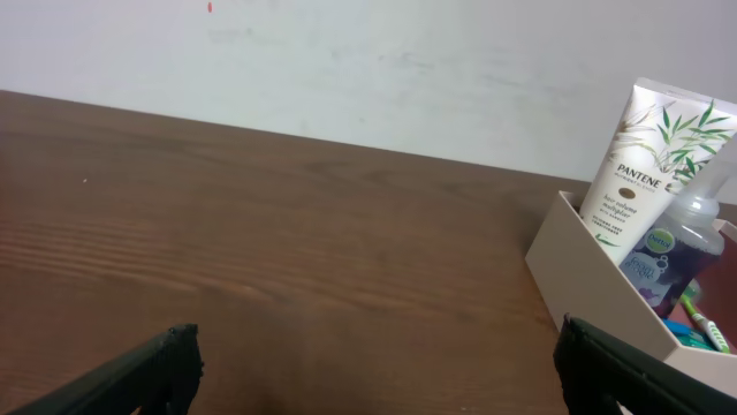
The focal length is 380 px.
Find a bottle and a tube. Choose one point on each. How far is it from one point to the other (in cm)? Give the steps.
Bottle: pixel (679, 247), depth: about 33.2 cm
Tube: pixel (676, 127), depth: about 28.1 cm
Offset across the image: about 10.6 cm
Depth offset = 33.2 - 28.1 = 5.1 cm
Total distance = sqrt(offset across the image^2 + depth offset^2) = sqrt(10.6^2 + 5.1^2) = 11.8 cm
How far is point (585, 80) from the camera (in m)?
0.56
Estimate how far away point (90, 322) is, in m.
0.27
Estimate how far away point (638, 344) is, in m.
0.25
